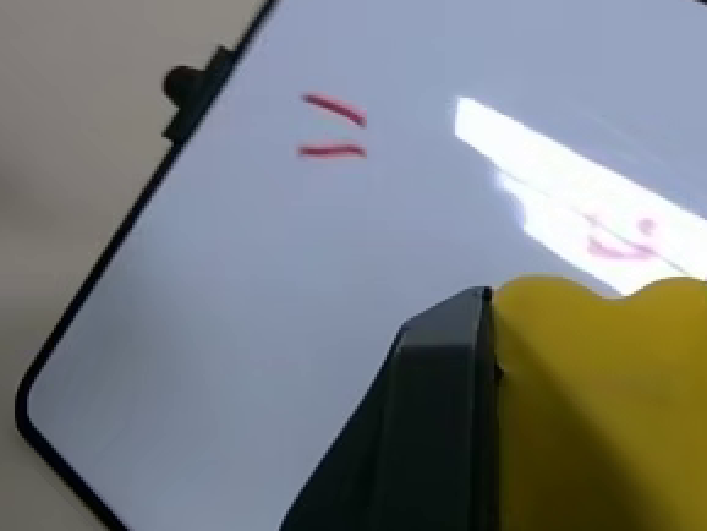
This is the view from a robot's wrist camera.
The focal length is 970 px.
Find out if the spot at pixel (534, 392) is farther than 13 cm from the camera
No
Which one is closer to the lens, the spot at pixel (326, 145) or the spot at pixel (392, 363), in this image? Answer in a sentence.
The spot at pixel (392, 363) is nearer the lens.
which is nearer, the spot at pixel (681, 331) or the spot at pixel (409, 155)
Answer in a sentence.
Pretty sure it's the spot at pixel (681, 331).
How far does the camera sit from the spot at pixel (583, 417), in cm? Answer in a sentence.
Its depth is about 9.0 cm.
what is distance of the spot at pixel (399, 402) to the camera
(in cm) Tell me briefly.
About 7.9 cm from the camera.
